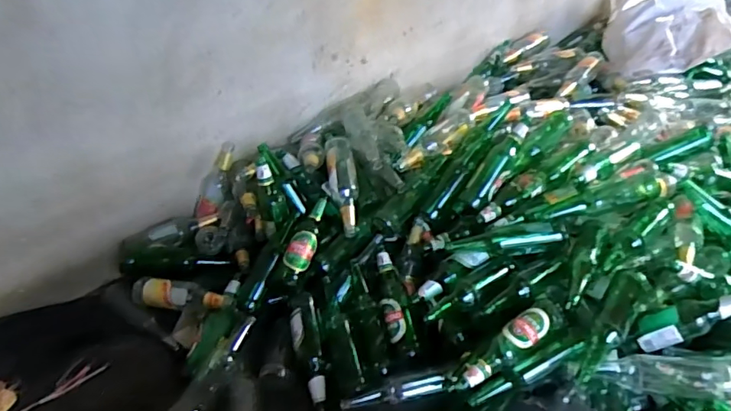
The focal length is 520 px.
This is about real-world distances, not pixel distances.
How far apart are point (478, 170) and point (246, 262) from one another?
1.905ft

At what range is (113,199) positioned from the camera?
49.66 inches

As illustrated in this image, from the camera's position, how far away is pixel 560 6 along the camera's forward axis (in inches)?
73.67

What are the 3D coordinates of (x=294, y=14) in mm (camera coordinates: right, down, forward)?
(-174, -471, 1286)

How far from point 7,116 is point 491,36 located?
137.4cm

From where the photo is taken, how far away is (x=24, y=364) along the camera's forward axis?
1.189m

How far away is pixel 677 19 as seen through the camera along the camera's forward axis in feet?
5.215

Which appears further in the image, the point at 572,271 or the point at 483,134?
the point at 483,134

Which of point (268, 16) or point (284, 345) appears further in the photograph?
point (268, 16)

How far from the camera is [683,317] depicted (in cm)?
100.7

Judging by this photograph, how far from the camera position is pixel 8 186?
1060 millimetres

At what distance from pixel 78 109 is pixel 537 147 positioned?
41.60 inches

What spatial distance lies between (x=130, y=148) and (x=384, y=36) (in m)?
0.747

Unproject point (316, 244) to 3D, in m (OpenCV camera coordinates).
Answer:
(-0.109, 0.088, 1.166)

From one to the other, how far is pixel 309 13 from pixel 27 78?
0.638 metres

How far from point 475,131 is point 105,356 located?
1002 mm

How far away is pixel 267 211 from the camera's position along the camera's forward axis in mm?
1223

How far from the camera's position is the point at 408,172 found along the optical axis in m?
1.288

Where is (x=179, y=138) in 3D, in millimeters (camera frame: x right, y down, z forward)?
(-461, -166, 1292)

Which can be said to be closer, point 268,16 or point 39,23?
point 39,23

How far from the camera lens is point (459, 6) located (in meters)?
1.584
